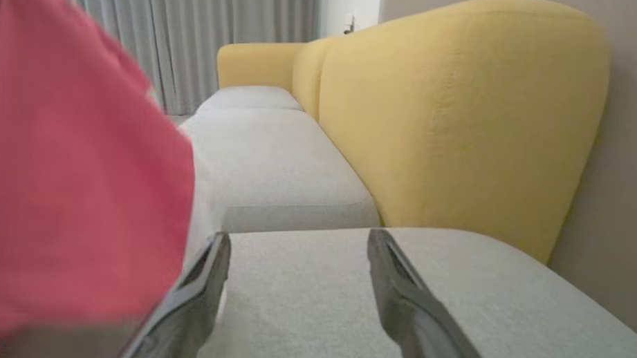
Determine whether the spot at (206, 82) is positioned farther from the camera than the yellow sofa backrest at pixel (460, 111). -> yes
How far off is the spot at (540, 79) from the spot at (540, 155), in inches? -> approx. 4.7 in
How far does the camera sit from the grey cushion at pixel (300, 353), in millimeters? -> approx. 240 mm
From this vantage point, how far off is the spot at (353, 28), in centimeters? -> approx. 221.6 cm
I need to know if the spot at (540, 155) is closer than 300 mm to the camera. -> no
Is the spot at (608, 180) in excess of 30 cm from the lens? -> yes
